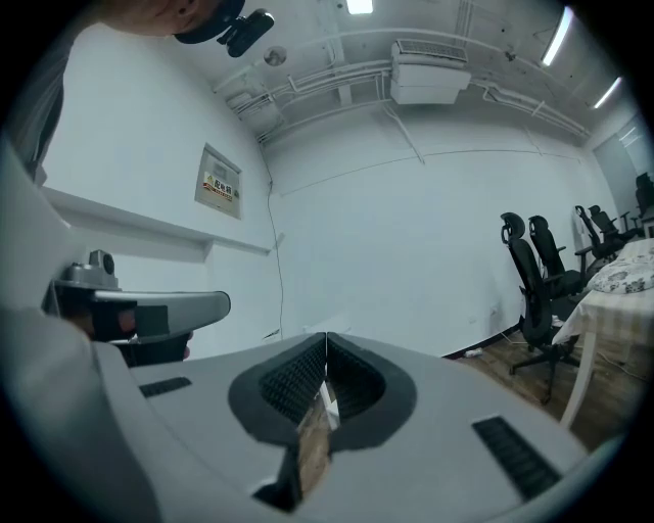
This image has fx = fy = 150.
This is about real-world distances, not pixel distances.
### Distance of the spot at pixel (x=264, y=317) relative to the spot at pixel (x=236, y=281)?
15.2 inches.

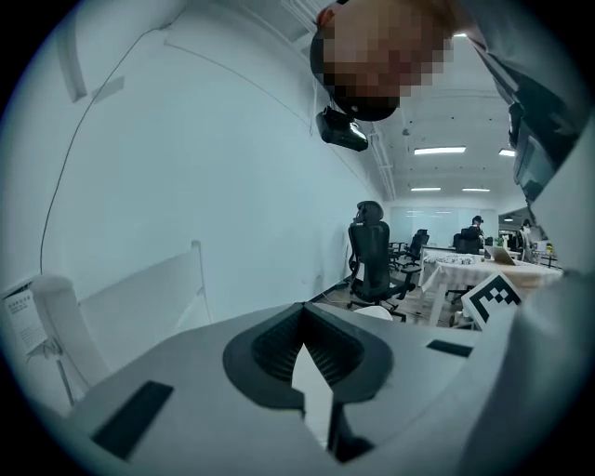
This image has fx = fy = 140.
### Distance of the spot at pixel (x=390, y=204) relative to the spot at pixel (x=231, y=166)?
258.6 inches.

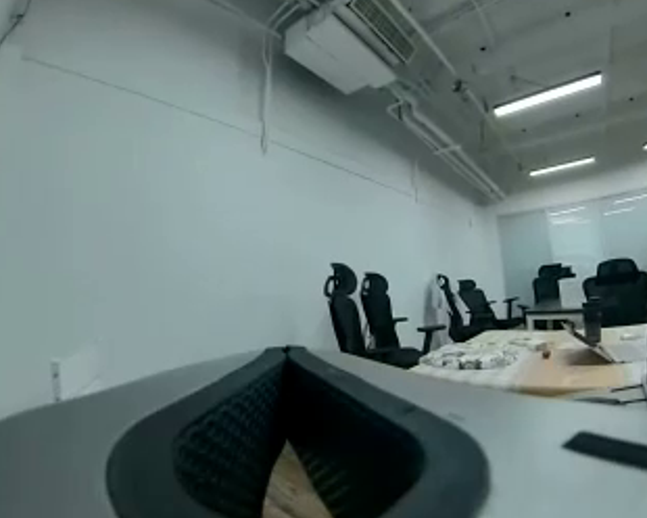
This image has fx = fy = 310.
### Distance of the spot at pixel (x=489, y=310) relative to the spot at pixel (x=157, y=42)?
173.3 inches.

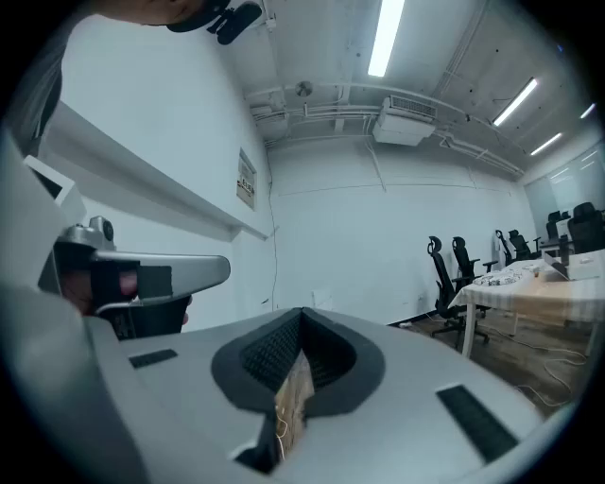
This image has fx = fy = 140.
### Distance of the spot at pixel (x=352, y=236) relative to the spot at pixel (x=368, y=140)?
65.7 inches.

